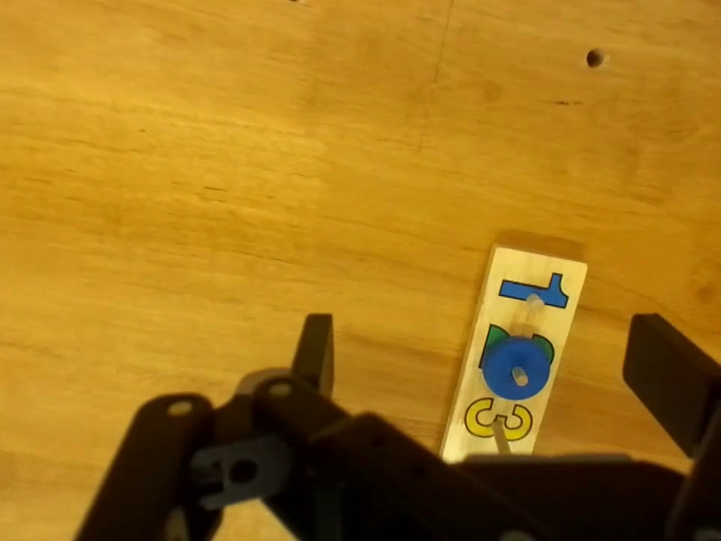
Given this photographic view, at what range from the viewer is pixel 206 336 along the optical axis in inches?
13.25

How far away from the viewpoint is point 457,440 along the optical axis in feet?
1.12

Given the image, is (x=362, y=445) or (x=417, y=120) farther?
(x=417, y=120)

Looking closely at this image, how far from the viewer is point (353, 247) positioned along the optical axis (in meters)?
0.32

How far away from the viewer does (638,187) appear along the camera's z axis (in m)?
0.30

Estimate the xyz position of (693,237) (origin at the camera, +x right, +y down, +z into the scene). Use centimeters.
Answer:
(18.9, -1.9, 30.4)

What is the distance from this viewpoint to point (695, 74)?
28.3 centimetres

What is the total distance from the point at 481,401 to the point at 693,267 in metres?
0.15

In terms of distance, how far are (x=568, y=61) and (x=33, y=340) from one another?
1.141ft

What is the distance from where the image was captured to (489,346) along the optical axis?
0.32 meters

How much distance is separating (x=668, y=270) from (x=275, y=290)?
0.749 ft

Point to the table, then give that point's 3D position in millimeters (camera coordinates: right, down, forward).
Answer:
(166, 188), at (-109, -46, 315)

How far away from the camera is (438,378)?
0.34 metres

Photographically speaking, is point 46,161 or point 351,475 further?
point 46,161

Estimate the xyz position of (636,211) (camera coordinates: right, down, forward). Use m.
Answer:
(0.155, -0.033, 0.303)

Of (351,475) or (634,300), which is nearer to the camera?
(351,475)

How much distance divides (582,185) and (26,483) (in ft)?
1.30

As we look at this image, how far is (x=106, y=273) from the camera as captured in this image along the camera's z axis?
33.1cm
